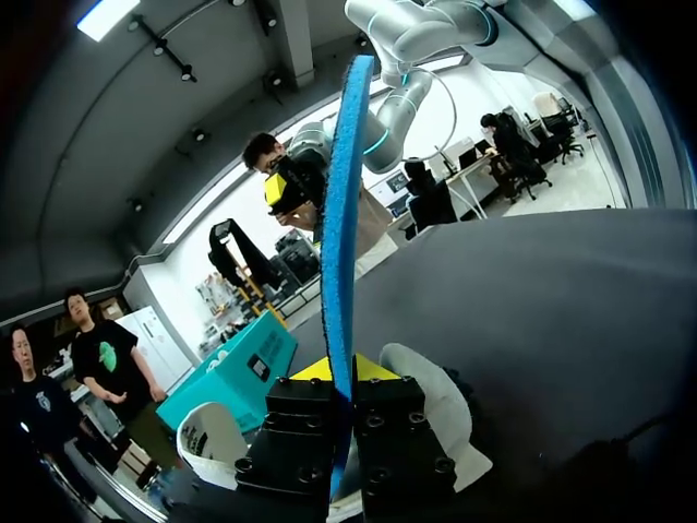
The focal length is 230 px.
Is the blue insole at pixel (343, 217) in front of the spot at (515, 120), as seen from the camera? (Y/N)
Y

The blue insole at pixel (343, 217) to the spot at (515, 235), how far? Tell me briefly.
Straight line: 1.4 ft.

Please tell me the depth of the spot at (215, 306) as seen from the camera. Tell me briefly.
It's 9.9 ft away.

